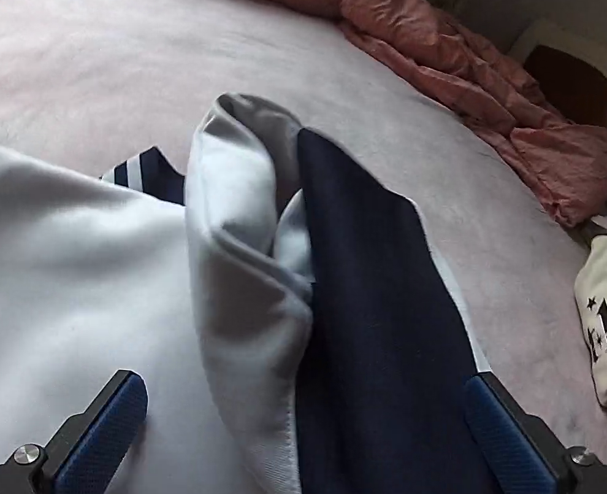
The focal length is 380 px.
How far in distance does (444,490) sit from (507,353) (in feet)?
0.81

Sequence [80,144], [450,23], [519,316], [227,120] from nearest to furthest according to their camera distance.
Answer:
[227,120]
[80,144]
[519,316]
[450,23]

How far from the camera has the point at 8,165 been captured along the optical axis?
12.6 cm

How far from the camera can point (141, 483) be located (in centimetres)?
9.8

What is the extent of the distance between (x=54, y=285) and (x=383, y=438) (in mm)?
131

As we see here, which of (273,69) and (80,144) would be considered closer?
(80,144)

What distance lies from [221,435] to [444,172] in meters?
0.47

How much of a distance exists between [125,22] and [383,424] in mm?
530

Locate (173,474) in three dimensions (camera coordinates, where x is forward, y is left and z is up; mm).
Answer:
(105, 44, -76)

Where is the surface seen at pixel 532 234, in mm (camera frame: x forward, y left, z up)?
(520, -363, 24)

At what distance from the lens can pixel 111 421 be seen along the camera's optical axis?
0.09 metres

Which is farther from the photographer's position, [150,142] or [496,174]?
[496,174]

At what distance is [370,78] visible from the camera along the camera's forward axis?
0.63 metres

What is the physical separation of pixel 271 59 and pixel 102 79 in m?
0.26

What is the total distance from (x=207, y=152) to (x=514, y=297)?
0.36 metres

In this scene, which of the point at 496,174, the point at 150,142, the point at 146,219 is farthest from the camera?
the point at 496,174

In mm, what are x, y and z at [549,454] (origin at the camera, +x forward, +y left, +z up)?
(64, -58, -47)

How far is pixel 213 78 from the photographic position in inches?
14.83

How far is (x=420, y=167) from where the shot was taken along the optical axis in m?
0.46

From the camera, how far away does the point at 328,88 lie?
0.50m

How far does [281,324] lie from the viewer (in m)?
0.10

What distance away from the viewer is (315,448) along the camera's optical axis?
0.09m

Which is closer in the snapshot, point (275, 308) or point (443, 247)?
point (275, 308)
